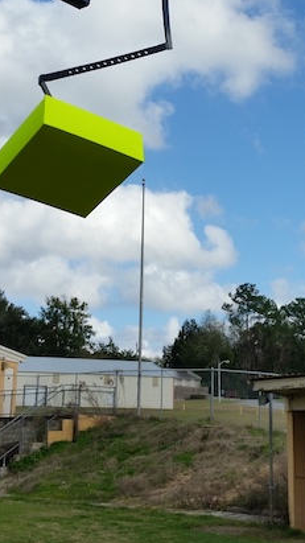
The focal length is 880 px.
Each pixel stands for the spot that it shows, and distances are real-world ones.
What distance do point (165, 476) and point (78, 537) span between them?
272 inches

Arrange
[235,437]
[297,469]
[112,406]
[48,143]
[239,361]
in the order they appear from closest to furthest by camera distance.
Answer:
[48,143] → [297,469] → [235,437] → [112,406] → [239,361]

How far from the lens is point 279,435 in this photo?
937 inches

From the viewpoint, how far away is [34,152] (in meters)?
5.61

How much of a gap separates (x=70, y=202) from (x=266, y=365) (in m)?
58.7

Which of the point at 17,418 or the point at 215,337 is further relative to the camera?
the point at 215,337

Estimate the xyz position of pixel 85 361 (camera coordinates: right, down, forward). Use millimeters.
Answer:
(-4292, 5727, 57803)

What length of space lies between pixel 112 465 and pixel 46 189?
57.9 ft

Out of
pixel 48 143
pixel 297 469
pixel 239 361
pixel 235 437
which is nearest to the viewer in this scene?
pixel 48 143

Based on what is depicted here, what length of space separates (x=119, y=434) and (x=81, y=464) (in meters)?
2.18

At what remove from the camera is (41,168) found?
582 centimetres

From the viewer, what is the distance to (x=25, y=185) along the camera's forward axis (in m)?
6.06

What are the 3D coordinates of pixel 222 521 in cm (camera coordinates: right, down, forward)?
(130, 458, 1660)

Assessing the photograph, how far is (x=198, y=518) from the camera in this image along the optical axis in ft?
55.7

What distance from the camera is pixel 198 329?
67.1m

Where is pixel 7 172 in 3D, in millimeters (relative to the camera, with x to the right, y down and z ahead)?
(-951, -654, 5833)

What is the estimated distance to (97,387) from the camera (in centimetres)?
2811

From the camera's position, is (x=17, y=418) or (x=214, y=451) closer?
(x=214, y=451)

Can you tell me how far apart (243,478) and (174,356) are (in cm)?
4606

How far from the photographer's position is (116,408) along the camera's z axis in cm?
2790

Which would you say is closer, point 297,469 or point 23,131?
point 23,131

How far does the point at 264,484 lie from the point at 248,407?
34.7 ft

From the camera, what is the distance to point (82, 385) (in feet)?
91.4
